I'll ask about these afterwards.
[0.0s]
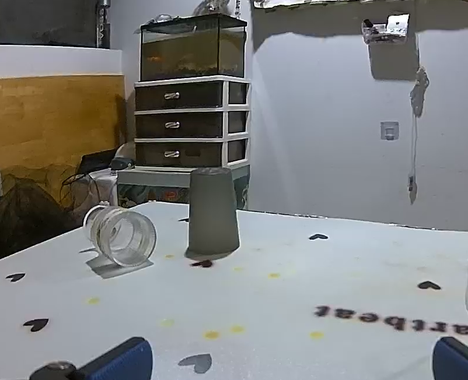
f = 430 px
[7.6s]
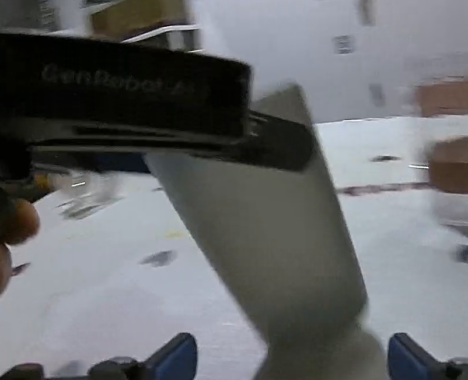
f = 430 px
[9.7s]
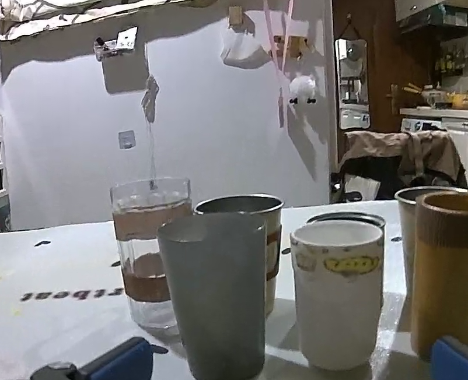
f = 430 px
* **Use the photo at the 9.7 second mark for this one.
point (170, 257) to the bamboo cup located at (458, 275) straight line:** 0.195m
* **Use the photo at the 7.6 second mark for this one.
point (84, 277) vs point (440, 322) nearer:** Point (440, 322)
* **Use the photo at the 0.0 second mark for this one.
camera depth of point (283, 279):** 0.513m
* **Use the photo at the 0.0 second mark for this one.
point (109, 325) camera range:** 0.415m
